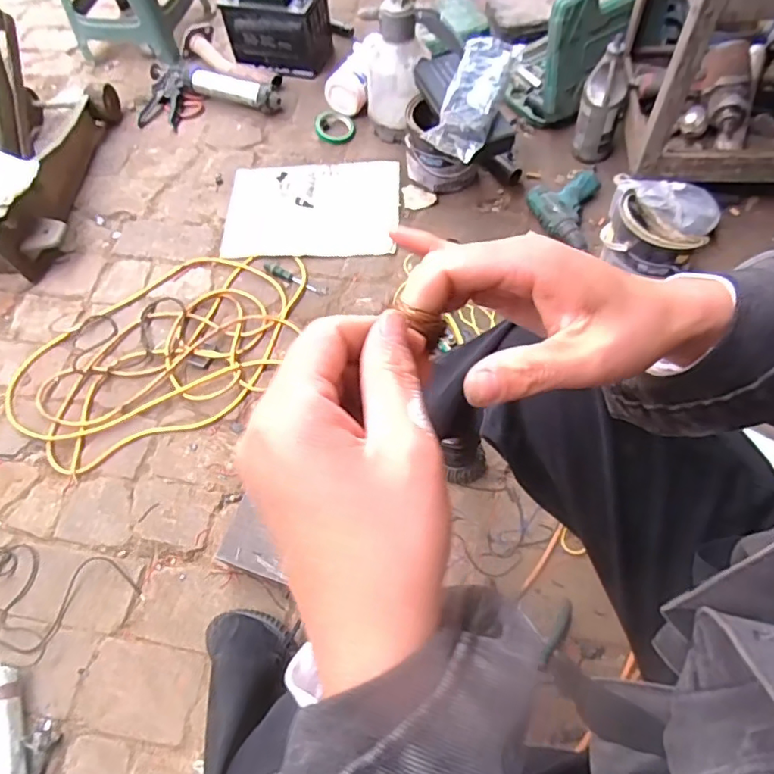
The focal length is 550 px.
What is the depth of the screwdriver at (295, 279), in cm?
110.5
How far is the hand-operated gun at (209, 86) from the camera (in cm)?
129.5
